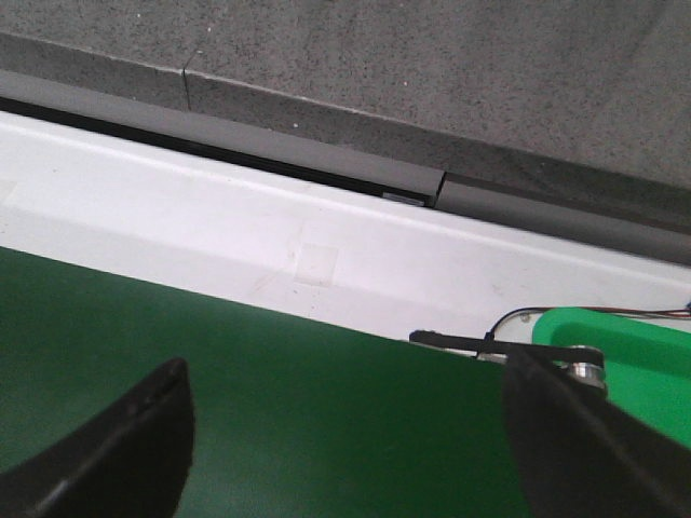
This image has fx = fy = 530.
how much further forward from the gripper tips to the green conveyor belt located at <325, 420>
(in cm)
14.0 cm
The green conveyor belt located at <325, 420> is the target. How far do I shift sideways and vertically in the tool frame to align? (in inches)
Left: 0.5 in, down: 4.7 in
